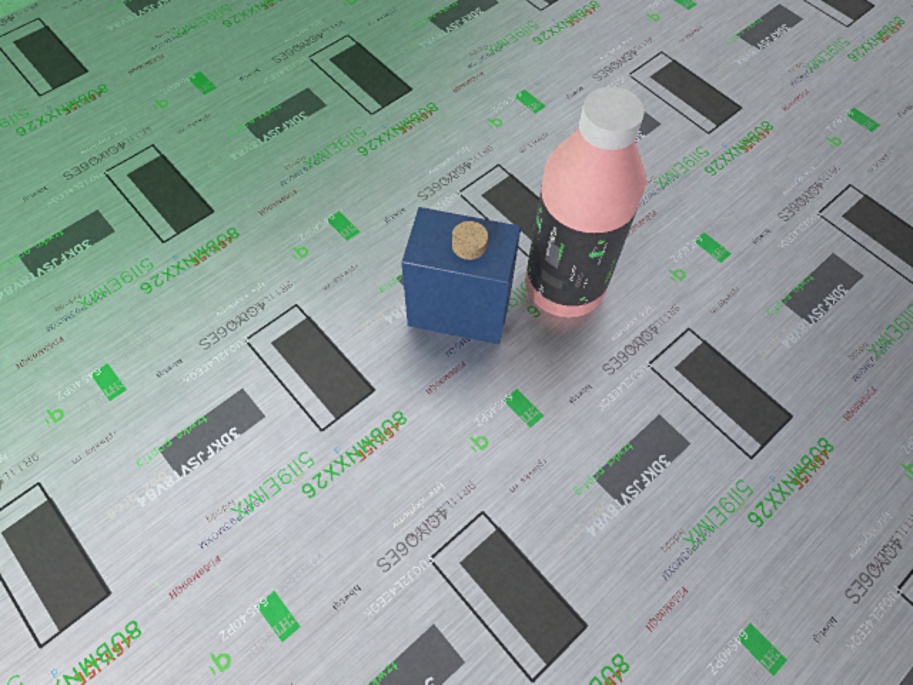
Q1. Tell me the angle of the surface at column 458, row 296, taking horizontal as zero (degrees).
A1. 90

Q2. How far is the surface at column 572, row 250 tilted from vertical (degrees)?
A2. 0

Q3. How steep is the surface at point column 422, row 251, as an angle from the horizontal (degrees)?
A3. 0

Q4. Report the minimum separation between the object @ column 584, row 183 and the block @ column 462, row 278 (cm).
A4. 1

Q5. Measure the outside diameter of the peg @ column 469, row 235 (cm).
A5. 2

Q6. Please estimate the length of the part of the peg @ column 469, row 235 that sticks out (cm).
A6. 1

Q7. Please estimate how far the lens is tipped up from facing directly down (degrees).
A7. 27

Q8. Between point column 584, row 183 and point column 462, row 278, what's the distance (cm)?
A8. 9

